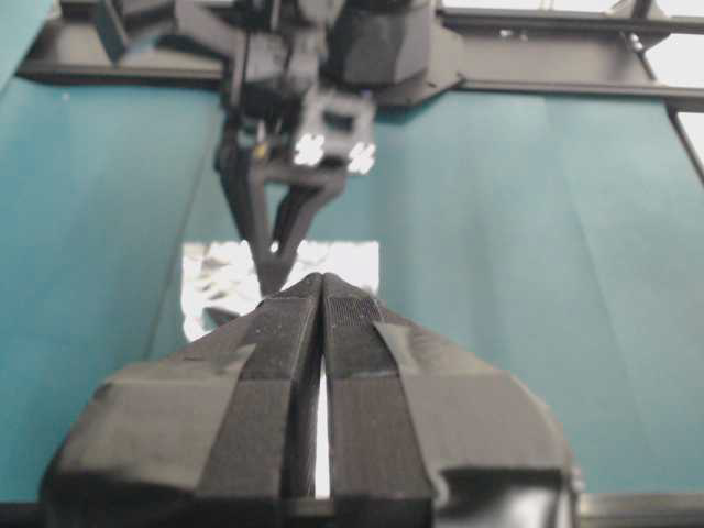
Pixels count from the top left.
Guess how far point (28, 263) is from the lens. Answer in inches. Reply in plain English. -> The distance between the lens and point (28, 263) is 21.4 inches.
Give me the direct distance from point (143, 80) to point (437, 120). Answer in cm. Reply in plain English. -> From point (143, 80) to point (437, 120) it is 31.2 centimeters.
